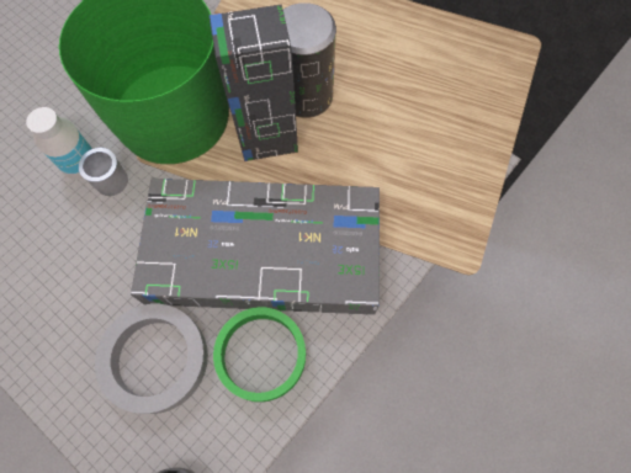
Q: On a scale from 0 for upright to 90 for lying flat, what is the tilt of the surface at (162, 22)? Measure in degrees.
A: About 2°.
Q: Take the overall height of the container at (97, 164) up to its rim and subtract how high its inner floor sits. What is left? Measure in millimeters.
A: About 38mm.
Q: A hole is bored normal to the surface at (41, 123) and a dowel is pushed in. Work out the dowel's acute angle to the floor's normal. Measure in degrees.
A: About 0°.
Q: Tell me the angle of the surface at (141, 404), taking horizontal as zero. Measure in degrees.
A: About 0°.
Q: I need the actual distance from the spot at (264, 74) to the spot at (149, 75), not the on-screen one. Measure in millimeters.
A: About 244mm.
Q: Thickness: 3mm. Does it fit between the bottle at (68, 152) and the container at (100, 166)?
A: Yes.
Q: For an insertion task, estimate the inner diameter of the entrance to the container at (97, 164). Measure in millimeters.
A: About 32mm.
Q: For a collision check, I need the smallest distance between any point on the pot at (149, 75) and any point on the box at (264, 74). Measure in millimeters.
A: About 8mm.
